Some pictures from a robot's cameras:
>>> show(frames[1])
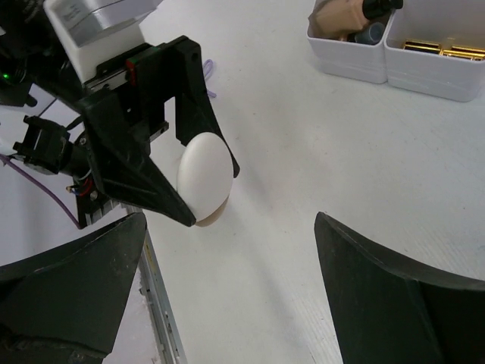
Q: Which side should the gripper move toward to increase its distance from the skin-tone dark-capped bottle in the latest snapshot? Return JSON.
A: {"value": "left"}
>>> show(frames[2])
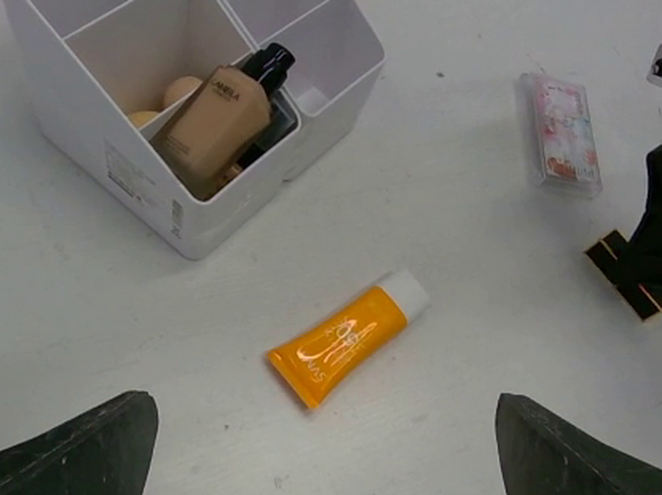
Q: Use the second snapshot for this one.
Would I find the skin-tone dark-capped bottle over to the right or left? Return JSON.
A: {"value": "left"}
